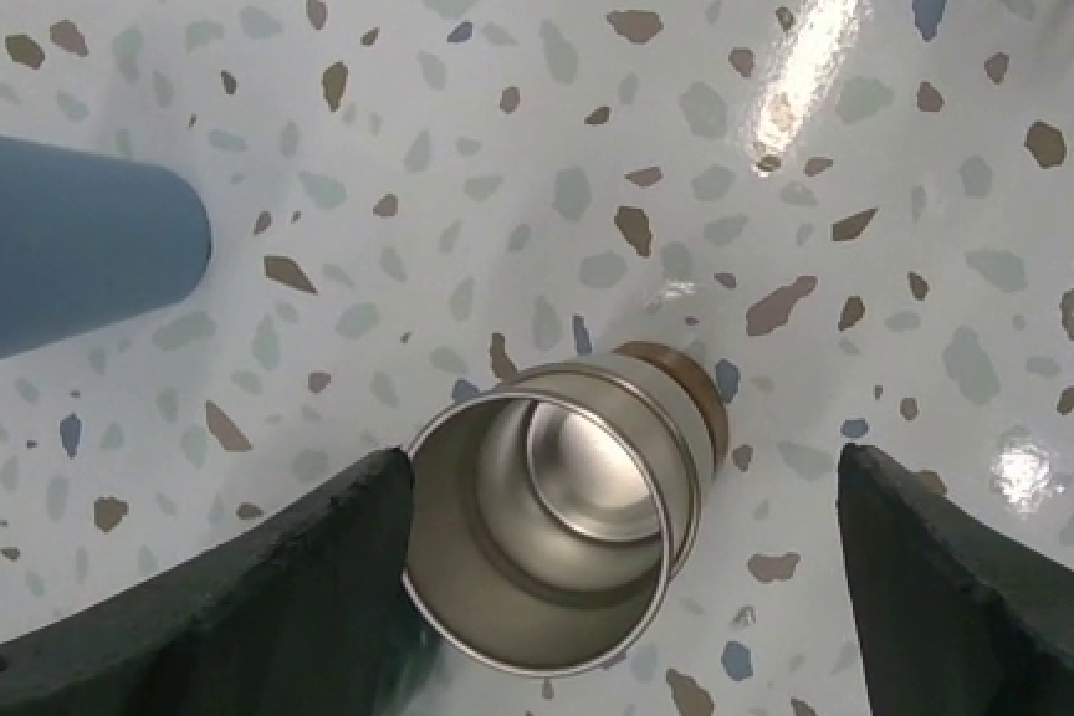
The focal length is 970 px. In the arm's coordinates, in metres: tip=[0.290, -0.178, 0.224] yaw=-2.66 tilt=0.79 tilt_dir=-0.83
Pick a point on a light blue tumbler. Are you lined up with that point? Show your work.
Light blue tumbler: pixel (18, 252)
Where the gripper would land if it went straight down: (794, 321)
Offset right in the image ~ -0.228 m
Offset up in the image ~ 0.024 m
Image right, in the arm's axes = (cos(yaw), sin(yaw)) = (cos(-2.66), sin(-2.66)) = (-0.886, -0.463)
Image up, in the arm's axes = (-sin(yaw), cos(yaw)) = (0.463, -0.886)
Move = offset right * image right + offset up * image up = -0.228 * (-0.886, -0.463) + 0.024 * (0.463, -0.886) = (0.213, 0.084) m
Target = tip + move = (0.290, -0.178) + (0.213, 0.084) = (0.503, -0.094) m
Distance to move = sqrt(0.213**2 + 0.084**2) = 0.229 m
Lined up (within 0.02 m)? 0.229 >= 0.02, so no
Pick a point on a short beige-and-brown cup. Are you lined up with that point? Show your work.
Short beige-and-brown cup: pixel (545, 525)
Where the gripper would land if it went straight down: (794, 321)
Offset right in the image ~ -0.081 m
Offset up in the image ~ -0.071 m
Image right, in the arm's axes = (cos(yaw), sin(yaw)) = (cos(-2.66), sin(-2.66)) = (-0.886, -0.463)
Image up, in the arm's axes = (-sin(yaw), cos(yaw)) = (0.463, -0.886)
Move = offset right * image right + offset up * image up = -0.081 * (-0.886, -0.463) + (-0.071) * (0.463, -0.886) = (0.039, 0.100) m
Target = tip + move = (0.290, -0.178) + (0.039, 0.100) = (0.329, -0.078) m
Distance to move = sqrt(0.039**2 + 0.100**2) = 0.107 m
Lined up (within 0.02 m)? 0.107 >= 0.02, so no
